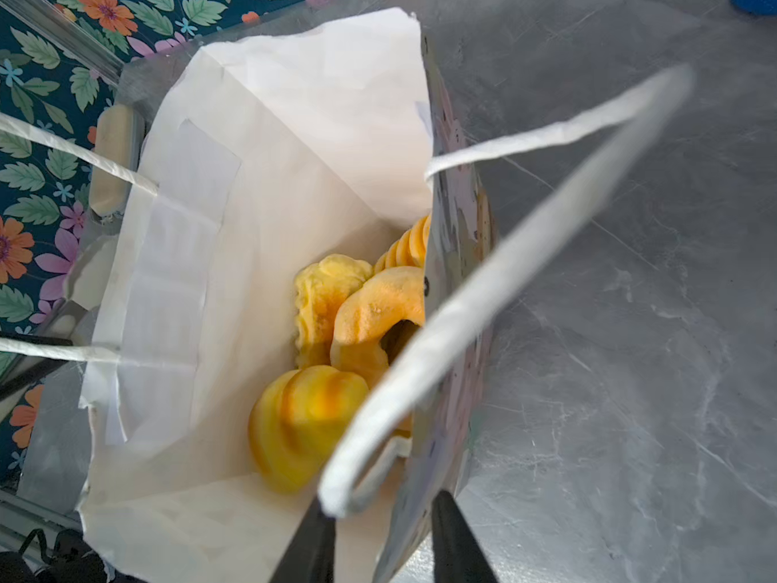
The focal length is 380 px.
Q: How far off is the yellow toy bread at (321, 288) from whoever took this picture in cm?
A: 27.3 cm
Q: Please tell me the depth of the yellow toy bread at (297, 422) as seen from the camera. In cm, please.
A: 20.0 cm
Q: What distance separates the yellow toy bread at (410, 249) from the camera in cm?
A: 27.8 cm
